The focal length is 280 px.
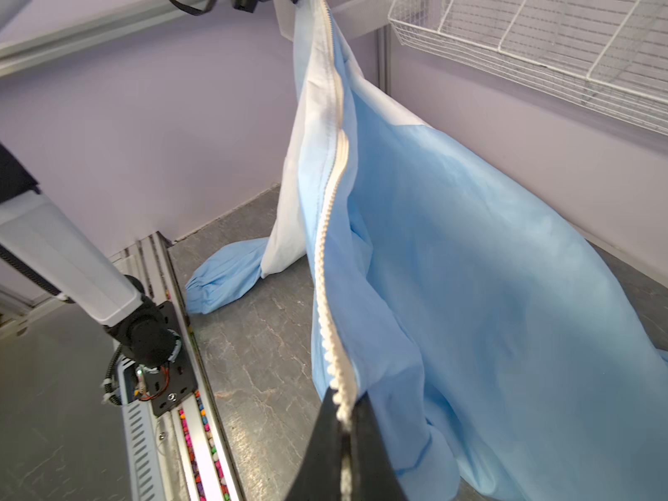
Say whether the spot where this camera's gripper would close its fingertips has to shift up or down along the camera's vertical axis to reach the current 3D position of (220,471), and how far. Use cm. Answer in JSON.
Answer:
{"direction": "down", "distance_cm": 25.0}

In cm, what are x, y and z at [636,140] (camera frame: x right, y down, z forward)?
(48.1, -16.4, 42.5)

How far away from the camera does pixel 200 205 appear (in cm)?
74.7

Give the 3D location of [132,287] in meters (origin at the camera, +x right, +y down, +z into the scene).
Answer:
(-0.290, 0.049, 0.416)

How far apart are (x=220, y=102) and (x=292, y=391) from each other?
0.581 meters

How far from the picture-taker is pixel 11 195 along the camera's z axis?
27.4 centimetres

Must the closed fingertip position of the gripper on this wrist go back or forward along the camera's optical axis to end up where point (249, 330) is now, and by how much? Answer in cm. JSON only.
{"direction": "forward", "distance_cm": 43.7}

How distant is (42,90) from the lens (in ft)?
1.549

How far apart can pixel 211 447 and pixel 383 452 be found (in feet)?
1.580

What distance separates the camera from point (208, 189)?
73.3cm

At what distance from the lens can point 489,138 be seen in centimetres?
63.3

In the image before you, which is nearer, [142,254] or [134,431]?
[134,431]

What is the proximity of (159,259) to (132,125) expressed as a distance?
273 millimetres

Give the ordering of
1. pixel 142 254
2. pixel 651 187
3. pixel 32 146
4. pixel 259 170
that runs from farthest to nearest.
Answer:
pixel 259 170, pixel 142 254, pixel 32 146, pixel 651 187

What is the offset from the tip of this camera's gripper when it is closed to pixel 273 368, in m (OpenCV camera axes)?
(-0.104, 0.139, 0.391)

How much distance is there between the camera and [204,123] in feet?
2.085

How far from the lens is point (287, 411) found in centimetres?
44.6

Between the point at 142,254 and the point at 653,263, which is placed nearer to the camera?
the point at 653,263

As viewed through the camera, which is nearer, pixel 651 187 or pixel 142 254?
pixel 651 187

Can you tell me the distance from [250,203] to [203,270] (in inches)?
8.53

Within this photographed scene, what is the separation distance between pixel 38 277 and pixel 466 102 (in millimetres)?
796

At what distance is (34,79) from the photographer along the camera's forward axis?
46.1cm

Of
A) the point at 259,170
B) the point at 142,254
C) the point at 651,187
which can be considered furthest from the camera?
the point at 259,170

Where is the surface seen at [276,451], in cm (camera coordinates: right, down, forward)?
(-8.3, 27.3, 41.9)

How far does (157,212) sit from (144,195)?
5.2cm

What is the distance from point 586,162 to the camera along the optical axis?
494mm

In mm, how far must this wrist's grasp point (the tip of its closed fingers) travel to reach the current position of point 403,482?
53
